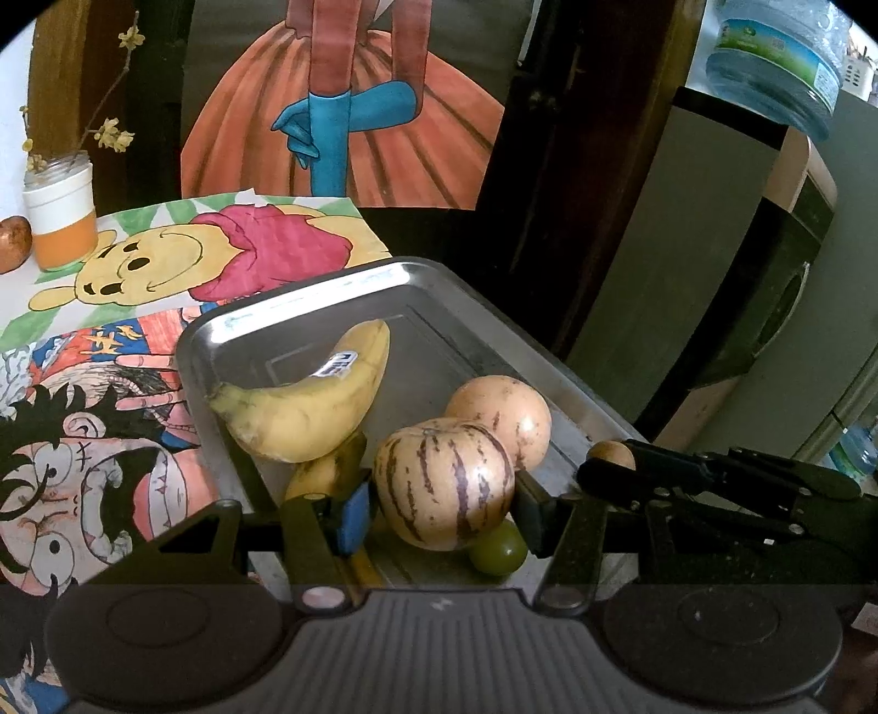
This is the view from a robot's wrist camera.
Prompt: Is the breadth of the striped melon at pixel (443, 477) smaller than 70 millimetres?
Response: yes

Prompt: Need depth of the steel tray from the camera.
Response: approx. 269 millimetres

